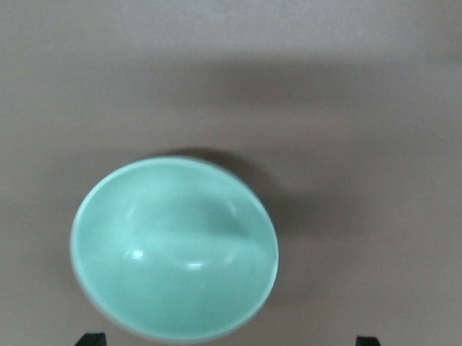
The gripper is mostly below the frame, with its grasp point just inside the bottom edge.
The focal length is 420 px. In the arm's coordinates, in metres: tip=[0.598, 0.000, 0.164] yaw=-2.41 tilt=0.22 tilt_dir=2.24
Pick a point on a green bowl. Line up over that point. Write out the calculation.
Green bowl: at (176, 252)
Spot straight below the gripper: (247, 211)
Error right in the image ≈ -0.056 m
Error up in the image ≈ -0.040 m
Image right, in the arm's axes = (cos(yaw), sin(yaw)) = (cos(-2.41), sin(-2.41)) = (-0.744, -0.668)
Image up, in the arm's axes = (-sin(yaw), cos(yaw)) = (0.668, -0.744)
Move = error right · image right + error up · image up = -0.056 · (-0.744, -0.668) + (-0.040) · (0.668, -0.744) = (0.015, 0.067) m
New position = tip + move = (0.598, 0.000) + (0.015, 0.067) = (0.613, 0.067) m
Distance to move = √(0.015² + 0.067²) = 0.069 m
Lined up before moving (within 0.02 m)? 0.069 ≥ 0.02, so no
